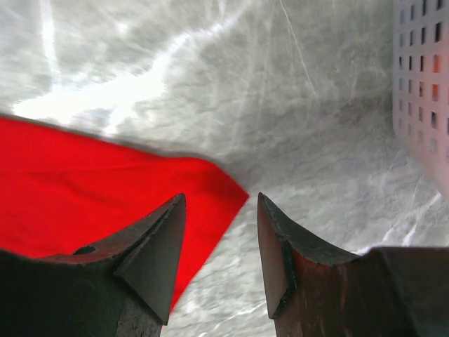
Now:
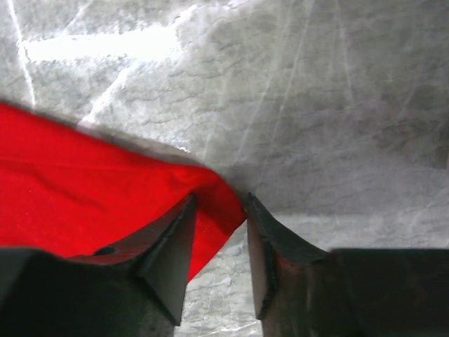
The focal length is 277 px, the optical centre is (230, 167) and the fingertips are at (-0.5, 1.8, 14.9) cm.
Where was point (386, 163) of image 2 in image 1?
[349, 135]
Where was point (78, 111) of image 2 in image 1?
[102, 125]
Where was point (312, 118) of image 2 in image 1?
[285, 106]
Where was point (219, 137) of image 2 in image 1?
[215, 131]
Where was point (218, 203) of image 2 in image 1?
[219, 188]
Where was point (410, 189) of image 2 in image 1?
[373, 155]
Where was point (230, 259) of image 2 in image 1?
[236, 239]
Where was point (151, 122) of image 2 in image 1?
[160, 126]
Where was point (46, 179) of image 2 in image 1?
[75, 185]
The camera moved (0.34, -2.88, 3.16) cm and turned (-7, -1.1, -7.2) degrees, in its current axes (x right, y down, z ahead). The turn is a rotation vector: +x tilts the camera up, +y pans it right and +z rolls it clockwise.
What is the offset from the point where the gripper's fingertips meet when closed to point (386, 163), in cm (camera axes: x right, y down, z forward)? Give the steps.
Match in image 1: (349, 135)
Lens distortion: small
With the camera's turn undone = (349, 135) rotated by (7, 1.1, 7.2) degrees = (363, 116)
Disparity in y = 116 − 163 = -47 px
Pixels from centre = 116 − 167 = -51 px
Depth = (focal length × move down − pixels from centre × move ahead) ÷ disparity = (277 × (-2.88) − (-51) × 3.16) ÷ (-47) = (-797.76 − (-161.16)) ÷ (-47) = -636.6 ÷ (-47) = 13.5 cm
Right of the camera = (x − centre x) × depth ÷ focal length = (386 − 230) × 13.5 ÷ 277 = 7.6 cm
Down from the camera = (y − centre y) × depth ÷ focal length = (163 − 167) × 13.5 ÷ 277 = -0.2 cm
Offset = (right, down, depth) − fingertips = (7.6, -0.2, 13.5) − (-0.5, 1.8, 14.9) = (8.1, -2.0, -1.4) cm
Between the fingers? no
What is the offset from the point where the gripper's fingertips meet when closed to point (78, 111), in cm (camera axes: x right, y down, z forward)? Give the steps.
Match in image 1: (102, 125)
Lens distortion: small
With the camera's turn undone = (102, 125) rotated by (7, 1.1, 7.2) degrees = (113, 74)
Disparity in y = 74 − 111 = -37 px
Pixels from centre = 74 − 167 = -93 px
Depth = (focal length × move down − pixels from centre × move ahead) ÷ disparity = (277 × (-2.88) − (-93) × 3.16) ÷ (-37) = (-797.76 − (-293.88)) ÷ (-37) = -503.88 ÷ (-37) = 13.6 cm
Right of the camera = (x − centre x) × depth ÷ focal length = (78 − 230) × 13.6 ÷ 277 = -7.5 cm
Down from the camera = (y − centre y) × depth ÷ focal length = (111 − 167) × 13.6 ÷ 277 = -2.7 cm
Offset = (right, down, depth) − fingertips = (-7.5, -2.7, 13.6) − (-0.5, 1.8, 14.9) = (-7.0, -4.5, -1.3) cm
Between the fingers? no
